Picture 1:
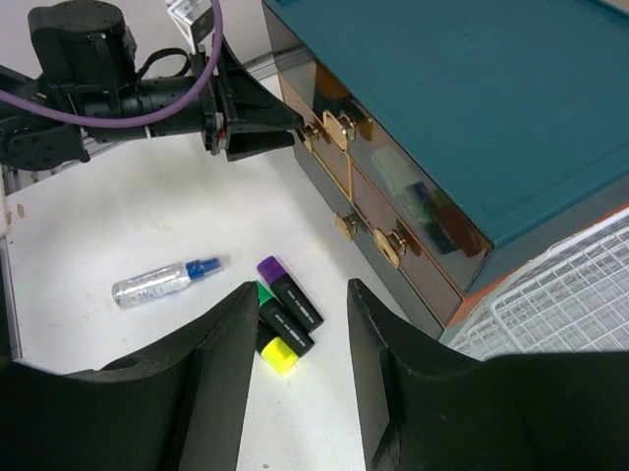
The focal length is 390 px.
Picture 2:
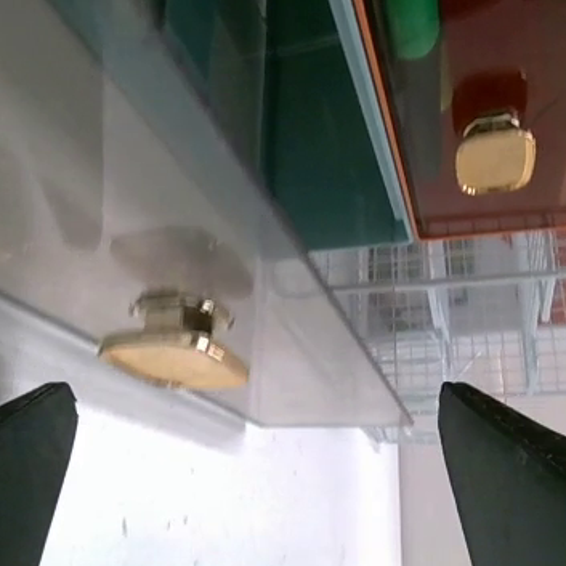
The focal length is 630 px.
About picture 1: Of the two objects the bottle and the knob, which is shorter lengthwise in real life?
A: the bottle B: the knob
B: the knob
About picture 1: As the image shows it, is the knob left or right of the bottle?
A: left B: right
B: right
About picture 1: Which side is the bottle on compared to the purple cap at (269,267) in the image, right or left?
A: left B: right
A: left
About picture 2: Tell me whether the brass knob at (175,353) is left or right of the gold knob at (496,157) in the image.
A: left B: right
A: left
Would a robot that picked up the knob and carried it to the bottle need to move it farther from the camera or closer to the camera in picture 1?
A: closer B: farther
B: farther
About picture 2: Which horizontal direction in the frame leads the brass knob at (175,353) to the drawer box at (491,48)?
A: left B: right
B: right
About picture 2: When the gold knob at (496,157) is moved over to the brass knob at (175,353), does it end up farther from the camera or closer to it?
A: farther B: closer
B: closer
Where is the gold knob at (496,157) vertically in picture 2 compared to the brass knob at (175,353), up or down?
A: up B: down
A: up
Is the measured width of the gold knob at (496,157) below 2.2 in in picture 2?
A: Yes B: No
A: Yes
